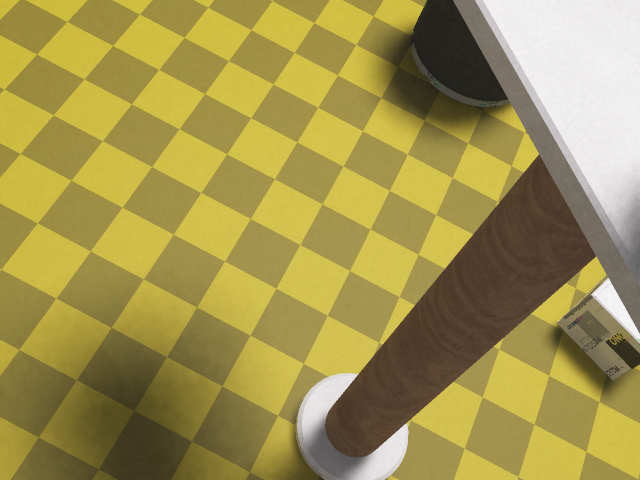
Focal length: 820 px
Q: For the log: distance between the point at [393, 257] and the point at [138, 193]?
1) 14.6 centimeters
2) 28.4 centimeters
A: 1
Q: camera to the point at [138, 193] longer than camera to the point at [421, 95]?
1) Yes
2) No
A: 2
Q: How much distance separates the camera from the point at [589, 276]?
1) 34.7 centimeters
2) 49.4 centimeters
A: 2
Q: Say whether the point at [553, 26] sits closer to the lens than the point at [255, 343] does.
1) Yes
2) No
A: 1
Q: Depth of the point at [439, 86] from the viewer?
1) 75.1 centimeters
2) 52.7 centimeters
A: 2
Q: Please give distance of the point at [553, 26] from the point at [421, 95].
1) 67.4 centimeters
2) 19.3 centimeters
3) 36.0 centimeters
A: 3
